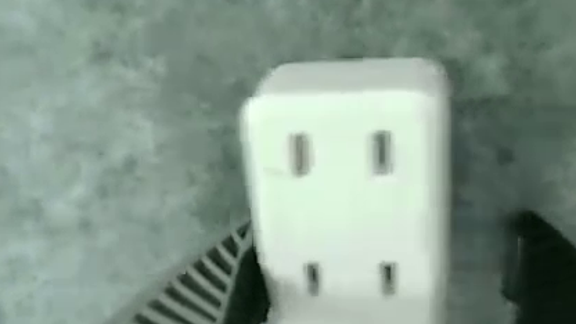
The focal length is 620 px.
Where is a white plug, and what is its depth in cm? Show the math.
Pixel: (345, 139)
Opposite edges: (252, 220), (448, 216)
Size in pixels = √((448 - 252)² + (220 - 216)²) = 196 px
Real size ≈ 3.1 cm
Depth = focal length × real size / size in pixels = 620 × 3.1 / 196 = 9.8 cm
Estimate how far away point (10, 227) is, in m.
0.116
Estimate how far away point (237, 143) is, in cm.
11.1
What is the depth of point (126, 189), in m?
0.114
